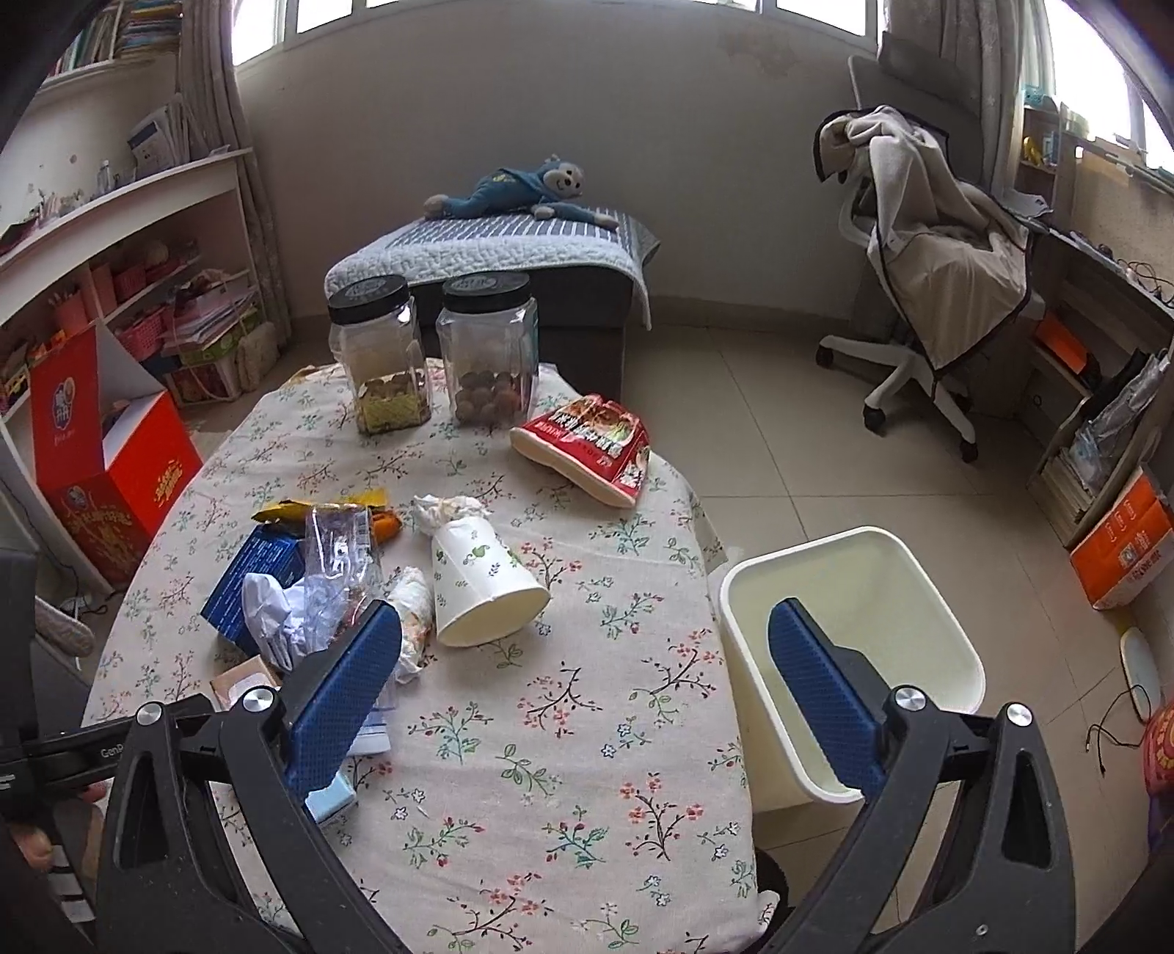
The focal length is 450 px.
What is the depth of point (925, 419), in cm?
102.4
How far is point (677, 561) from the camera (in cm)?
36.9
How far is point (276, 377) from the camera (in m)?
1.132
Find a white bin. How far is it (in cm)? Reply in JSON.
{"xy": [866, 588], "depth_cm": 41.0}
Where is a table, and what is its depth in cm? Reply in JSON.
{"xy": [588, 771], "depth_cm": 24.3}
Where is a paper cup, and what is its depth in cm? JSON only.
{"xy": [485, 588], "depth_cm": 28.7}
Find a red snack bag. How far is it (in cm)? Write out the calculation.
Position in the image: (588, 441)
Edges: (542, 413), (646, 474)
Size in the image = sqrt((646 - 542)**2 + (474 - 413)**2) = 121 px
Physical size ~ 11.9 cm
Distance = focal length * physical size / size in the image = 450 * 11.9 / 121 = 44.3 cm
